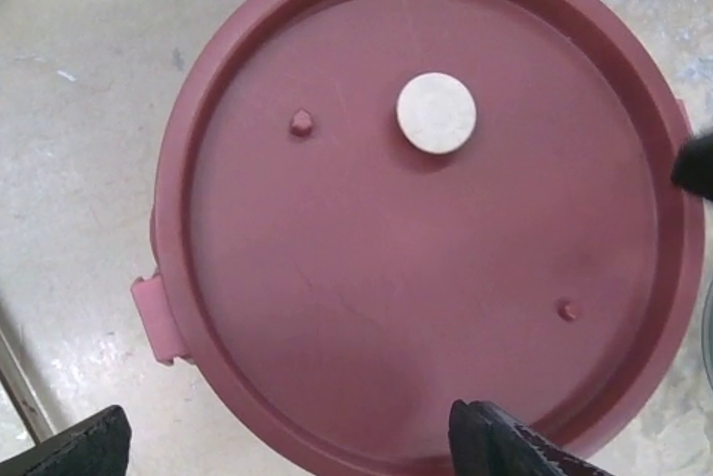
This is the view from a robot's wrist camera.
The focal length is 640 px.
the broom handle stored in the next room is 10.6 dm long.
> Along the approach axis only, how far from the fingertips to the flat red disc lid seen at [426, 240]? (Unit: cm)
4.7
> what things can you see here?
a big round maroon lid, a white disc, two small reddish pieces, a pale worn floor and some black gripper parts.
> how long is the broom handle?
10.6 dm
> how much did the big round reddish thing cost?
there's no way to tell its price from this photo.
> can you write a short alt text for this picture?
a white disc and two small reddish bits on a large round maroon lid, with black gripper parts at the edges.
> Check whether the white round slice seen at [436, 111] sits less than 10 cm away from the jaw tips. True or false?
True
